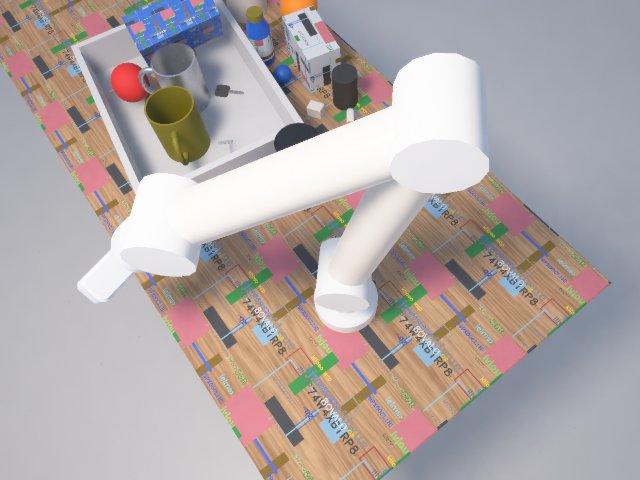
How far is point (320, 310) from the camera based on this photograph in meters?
0.785

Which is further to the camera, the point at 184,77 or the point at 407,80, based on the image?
the point at 184,77

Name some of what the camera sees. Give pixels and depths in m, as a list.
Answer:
- mug [176,63]: 0.978 m
- box [311,46]: 0.953 m

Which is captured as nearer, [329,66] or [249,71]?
[329,66]

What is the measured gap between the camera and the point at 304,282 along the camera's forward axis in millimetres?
844

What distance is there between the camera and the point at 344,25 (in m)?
1.930

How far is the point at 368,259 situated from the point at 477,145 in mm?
246

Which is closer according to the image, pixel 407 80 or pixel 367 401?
pixel 407 80

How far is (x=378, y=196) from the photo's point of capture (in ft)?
1.588

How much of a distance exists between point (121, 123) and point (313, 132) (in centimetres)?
41.2

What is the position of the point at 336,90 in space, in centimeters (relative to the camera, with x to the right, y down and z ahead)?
(3.0, -26.9, 94.7)

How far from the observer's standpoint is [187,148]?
922 mm

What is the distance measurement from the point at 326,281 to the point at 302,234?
212mm

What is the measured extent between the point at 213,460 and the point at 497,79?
4.814ft

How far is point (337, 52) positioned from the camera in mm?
955

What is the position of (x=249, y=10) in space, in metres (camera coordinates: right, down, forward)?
(-0.128, -0.418, 0.957)

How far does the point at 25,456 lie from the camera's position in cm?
134.8

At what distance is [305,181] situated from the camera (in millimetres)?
435
